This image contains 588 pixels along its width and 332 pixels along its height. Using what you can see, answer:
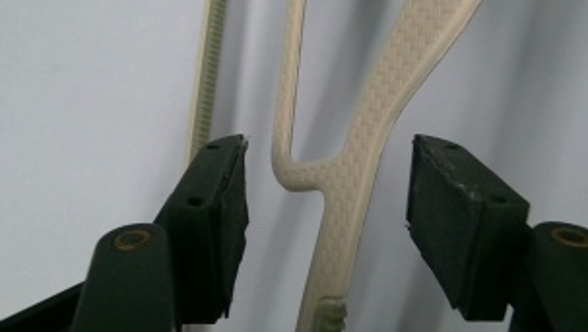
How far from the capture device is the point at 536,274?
2.63 inches

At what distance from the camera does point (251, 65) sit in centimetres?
17.0

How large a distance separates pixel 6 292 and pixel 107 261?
13.1 centimetres

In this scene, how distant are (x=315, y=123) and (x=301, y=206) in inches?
1.27

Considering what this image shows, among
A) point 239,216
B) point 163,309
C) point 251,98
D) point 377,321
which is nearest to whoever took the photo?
point 163,309

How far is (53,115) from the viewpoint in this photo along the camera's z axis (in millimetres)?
178

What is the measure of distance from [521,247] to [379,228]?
77mm

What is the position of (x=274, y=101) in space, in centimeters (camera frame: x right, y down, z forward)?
(-0.7, -2.5, 16.6)

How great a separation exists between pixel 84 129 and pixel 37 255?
0.174 feet

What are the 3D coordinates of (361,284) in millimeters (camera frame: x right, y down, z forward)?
(24, 42, 147)

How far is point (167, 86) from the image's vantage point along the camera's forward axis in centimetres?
17.3

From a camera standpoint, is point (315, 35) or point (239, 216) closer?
point (239, 216)

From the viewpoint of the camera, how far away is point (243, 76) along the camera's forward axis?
0.556 ft

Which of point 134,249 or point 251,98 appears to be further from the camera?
point 251,98

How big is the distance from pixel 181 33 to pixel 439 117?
0.11 m

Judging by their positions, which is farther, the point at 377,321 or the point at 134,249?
the point at 377,321

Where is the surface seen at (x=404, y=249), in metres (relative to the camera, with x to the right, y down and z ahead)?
(0.039, 0.029, 0.148)

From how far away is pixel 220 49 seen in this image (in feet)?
0.57

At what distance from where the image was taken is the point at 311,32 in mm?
169

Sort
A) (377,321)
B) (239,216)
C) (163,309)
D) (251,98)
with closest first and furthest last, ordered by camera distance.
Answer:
(163,309) → (239,216) → (377,321) → (251,98)

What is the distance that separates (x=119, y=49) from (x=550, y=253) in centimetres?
17.3

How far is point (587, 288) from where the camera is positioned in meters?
0.06

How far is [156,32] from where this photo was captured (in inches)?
7.04
